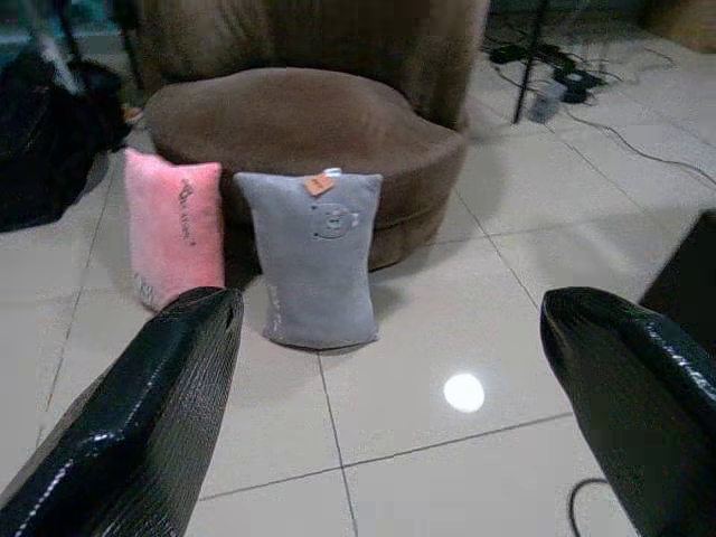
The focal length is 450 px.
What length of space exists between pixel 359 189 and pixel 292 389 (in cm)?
43.8

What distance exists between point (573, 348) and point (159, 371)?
0.246 ft

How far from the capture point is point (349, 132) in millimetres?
969

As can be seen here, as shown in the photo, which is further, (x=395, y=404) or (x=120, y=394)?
(x=395, y=404)

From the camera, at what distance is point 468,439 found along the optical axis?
0.881 m

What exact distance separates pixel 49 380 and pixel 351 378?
630 millimetres

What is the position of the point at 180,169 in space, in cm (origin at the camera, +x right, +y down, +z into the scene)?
(-36.0, -19.5, 93.1)

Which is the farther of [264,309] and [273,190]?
[264,309]

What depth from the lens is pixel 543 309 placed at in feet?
0.333

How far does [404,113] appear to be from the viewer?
1.060 metres

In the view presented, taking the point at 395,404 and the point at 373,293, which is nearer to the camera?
the point at 395,404

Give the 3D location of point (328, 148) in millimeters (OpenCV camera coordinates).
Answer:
(-57, -240, 938)

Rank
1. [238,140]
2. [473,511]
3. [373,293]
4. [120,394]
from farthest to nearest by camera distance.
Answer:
[373,293] > [238,140] > [473,511] > [120,394]

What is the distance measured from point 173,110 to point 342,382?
2.381 ft

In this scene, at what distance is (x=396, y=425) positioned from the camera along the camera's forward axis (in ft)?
2.942

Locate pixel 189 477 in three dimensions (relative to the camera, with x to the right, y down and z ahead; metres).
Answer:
(-0.028, 0.036, 0.076)

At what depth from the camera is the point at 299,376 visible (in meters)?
0.973

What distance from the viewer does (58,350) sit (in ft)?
3.281

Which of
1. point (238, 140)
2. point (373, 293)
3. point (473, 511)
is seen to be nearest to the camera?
point (473, 511)

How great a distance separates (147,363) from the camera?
66 mm

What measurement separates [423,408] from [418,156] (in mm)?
528

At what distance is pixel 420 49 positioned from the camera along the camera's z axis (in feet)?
3.303

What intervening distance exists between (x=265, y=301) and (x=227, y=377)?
1.046m
